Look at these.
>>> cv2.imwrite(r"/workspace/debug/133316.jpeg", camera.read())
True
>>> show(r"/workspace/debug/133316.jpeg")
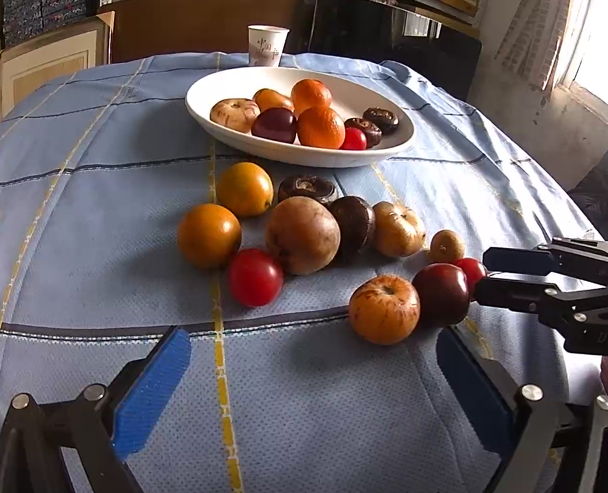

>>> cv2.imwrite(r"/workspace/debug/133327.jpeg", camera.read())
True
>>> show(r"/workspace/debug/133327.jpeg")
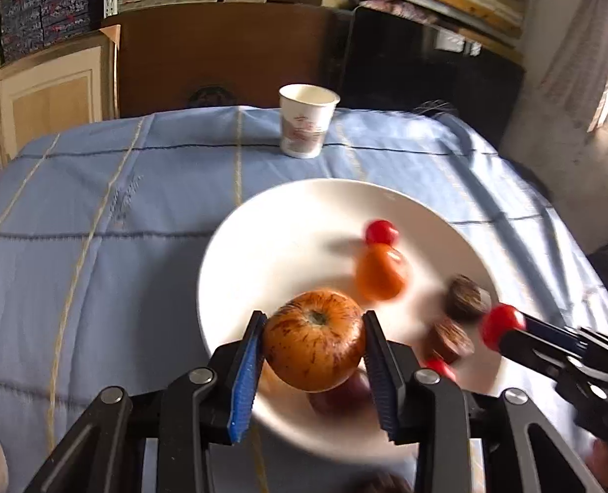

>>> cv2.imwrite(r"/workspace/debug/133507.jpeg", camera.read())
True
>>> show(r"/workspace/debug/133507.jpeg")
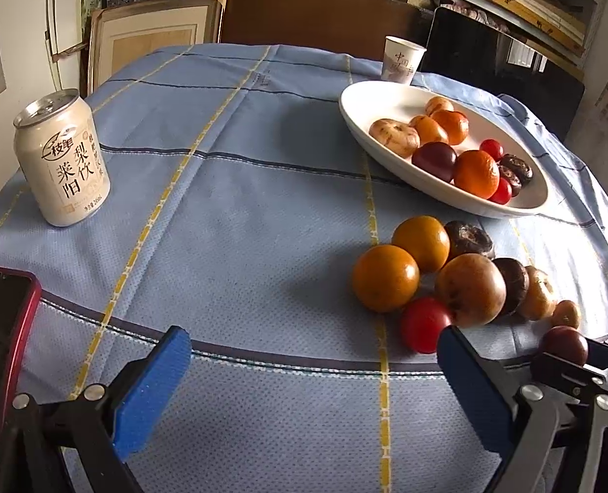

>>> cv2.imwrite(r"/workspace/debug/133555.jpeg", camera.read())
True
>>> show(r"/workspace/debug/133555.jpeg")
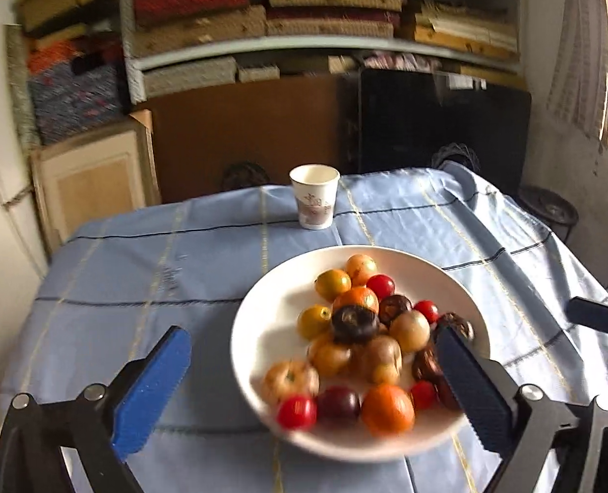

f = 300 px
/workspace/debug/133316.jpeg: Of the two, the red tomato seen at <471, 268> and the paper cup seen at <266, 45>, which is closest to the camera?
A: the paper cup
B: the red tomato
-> B
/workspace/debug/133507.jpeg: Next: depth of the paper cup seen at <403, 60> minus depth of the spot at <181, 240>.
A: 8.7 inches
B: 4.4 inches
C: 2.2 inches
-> A
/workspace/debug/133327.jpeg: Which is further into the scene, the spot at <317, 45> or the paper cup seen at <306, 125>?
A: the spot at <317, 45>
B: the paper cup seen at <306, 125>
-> A
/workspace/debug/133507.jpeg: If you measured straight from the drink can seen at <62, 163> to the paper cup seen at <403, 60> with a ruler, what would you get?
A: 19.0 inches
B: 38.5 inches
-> A
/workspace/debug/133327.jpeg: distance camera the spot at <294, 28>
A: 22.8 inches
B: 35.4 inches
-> B
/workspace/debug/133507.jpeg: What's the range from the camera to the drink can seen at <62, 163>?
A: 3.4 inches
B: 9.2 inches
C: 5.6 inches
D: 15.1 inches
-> C
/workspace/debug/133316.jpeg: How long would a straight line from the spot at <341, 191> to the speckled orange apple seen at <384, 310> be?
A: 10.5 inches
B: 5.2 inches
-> B
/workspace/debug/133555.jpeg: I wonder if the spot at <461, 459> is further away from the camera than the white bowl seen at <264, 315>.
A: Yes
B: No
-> B
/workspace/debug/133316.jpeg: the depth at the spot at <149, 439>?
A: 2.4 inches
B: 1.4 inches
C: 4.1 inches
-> C
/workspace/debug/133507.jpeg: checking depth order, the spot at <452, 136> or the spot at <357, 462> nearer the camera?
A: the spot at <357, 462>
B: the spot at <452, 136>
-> A
